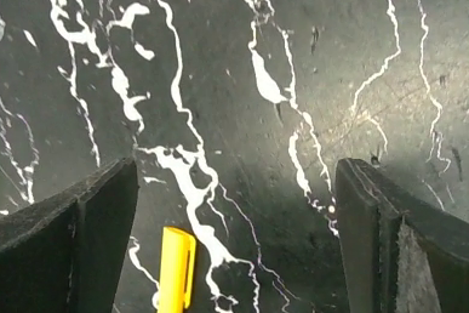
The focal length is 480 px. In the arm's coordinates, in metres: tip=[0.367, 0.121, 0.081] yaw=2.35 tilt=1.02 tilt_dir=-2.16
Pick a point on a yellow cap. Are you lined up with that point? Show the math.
Yellow cap: pixel (178, 245)
Going straight down, the gripper lands at: (285, 166)
Error right in the image: about -0.047 m
Error up in the image: about -0.035 m
Image right, in the arm's axes = (cos(yaw), sin(yaw)) = (cos(2.35), sin(2.35)) = (-0.703, 0.711)
Image up, in the arm's axes = (-sin(yaw), cos(yaw)) = (-0.711, -0.703)
Move = error right * image right + error up * image up = -0.047 * (-0.703, 0.711) + (-0.035) * (-0.711, -0.703) = (0.058, -0.009) m
Target = tip + move = (0.367, 0.121) + (0.058, -0.009) = (0.425, 0.112) m
Length of the move = sqrt(0.058^2 + (-0.009)^2) = 0.059 m
Lined up (within 0.02 m)? 0.059 >= 0.02, so no
